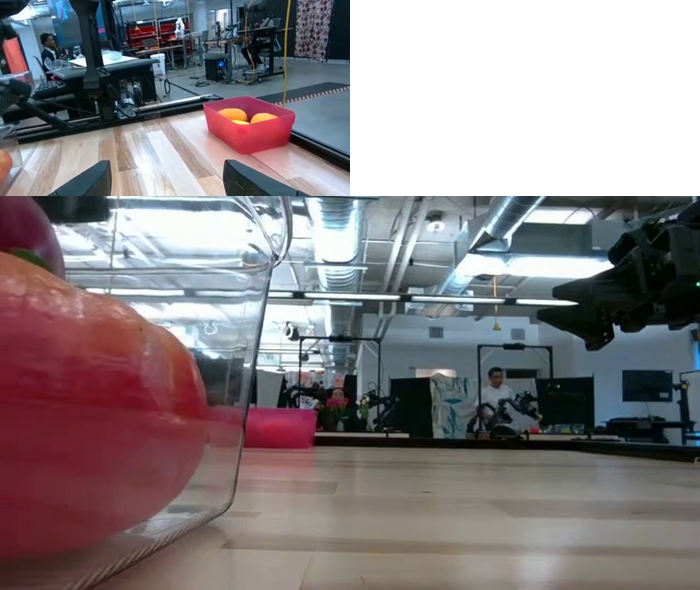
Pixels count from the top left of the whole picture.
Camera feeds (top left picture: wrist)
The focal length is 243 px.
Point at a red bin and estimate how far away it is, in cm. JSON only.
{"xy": [250, 133], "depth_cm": 46.1}
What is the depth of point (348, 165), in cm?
38.3
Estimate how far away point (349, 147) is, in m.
2.03
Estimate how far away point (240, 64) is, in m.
4.97
